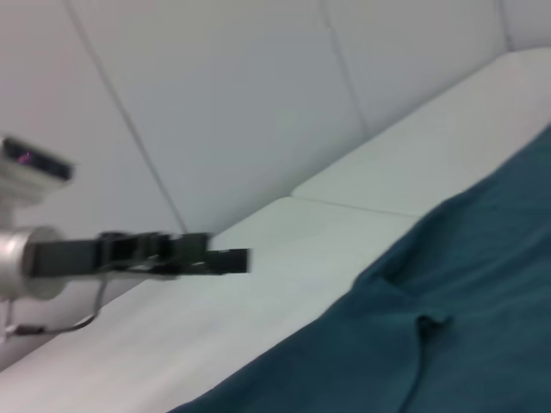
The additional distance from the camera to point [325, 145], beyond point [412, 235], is 420 mm.
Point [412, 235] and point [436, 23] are 638 mm apart.
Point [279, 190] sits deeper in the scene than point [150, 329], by 279 mm.
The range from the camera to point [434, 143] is 803 mm.
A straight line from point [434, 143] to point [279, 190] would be 274 mm long.
